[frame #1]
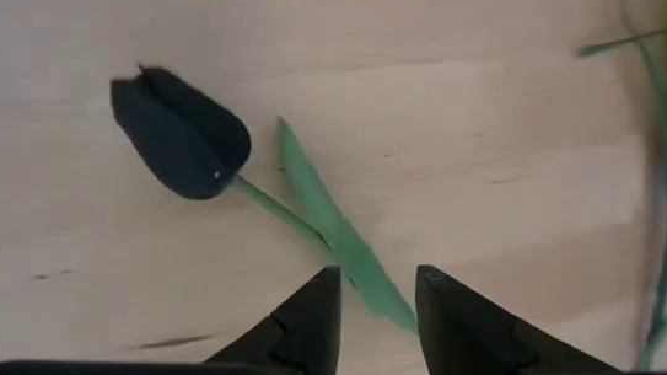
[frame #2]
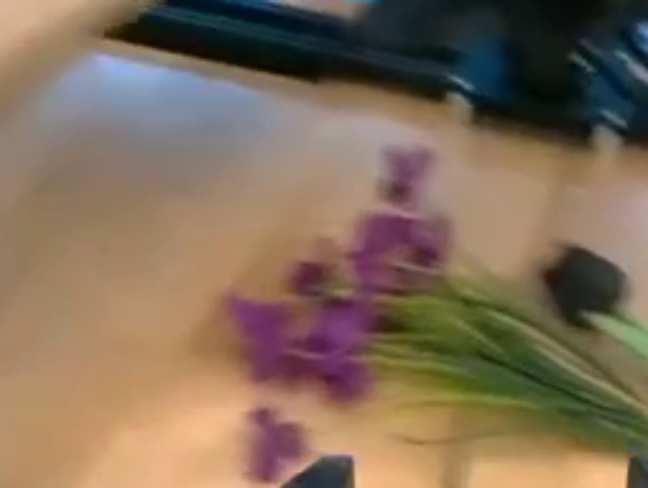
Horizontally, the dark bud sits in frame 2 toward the right.
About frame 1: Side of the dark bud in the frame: left.
